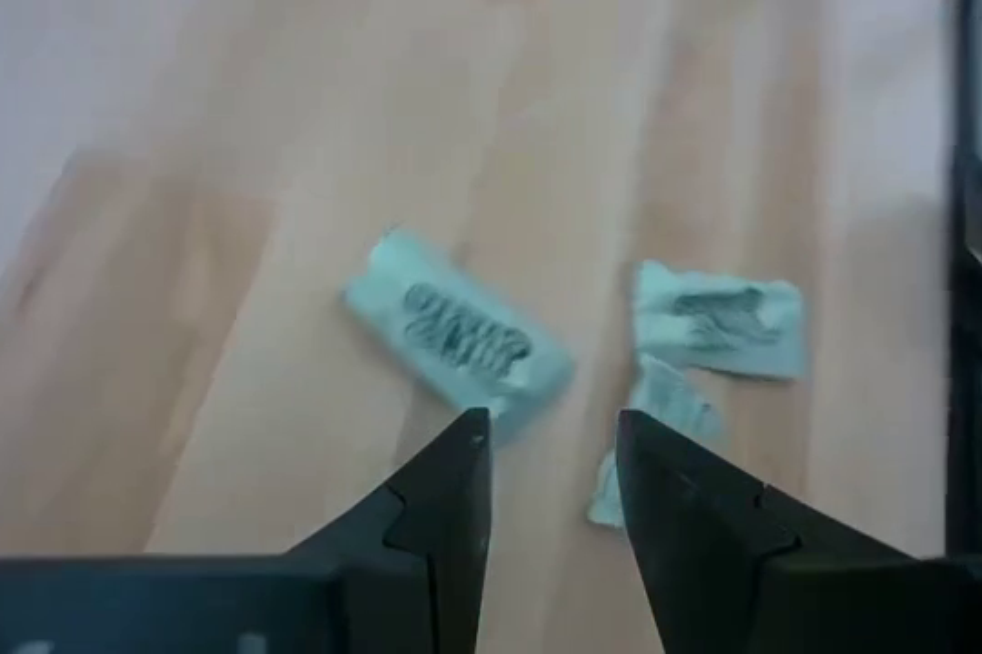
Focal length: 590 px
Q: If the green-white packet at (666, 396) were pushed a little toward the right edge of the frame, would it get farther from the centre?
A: yes
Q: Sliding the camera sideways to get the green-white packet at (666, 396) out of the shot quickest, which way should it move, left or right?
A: left
